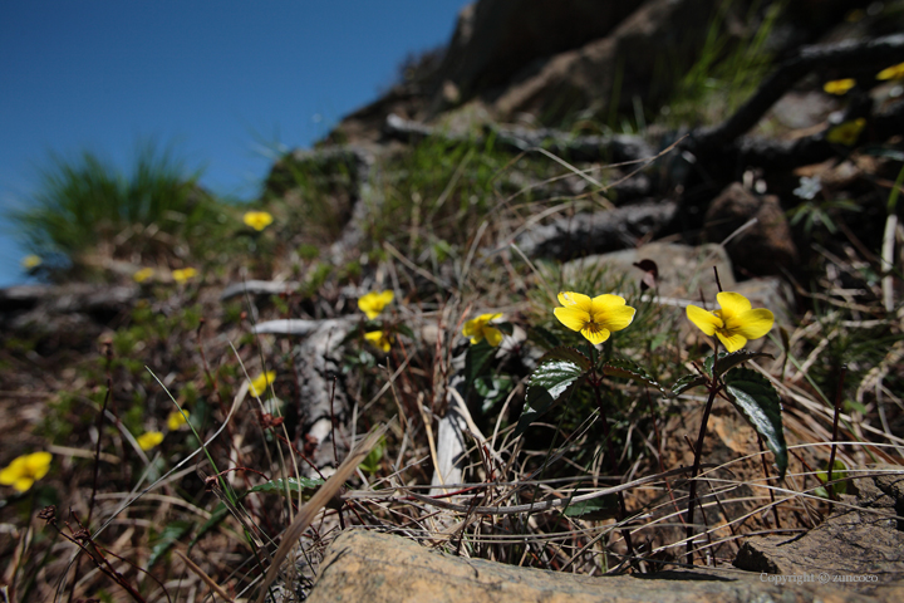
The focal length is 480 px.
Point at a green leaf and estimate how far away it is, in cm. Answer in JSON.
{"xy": [758, 410], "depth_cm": 11.0}
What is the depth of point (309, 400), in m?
0.200
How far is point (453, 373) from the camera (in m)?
0.193
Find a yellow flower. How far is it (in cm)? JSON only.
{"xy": [732, 320], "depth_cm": 11.8}
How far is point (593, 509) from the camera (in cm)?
12.8
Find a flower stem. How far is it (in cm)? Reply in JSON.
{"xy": [610, 457], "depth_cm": 13.8}
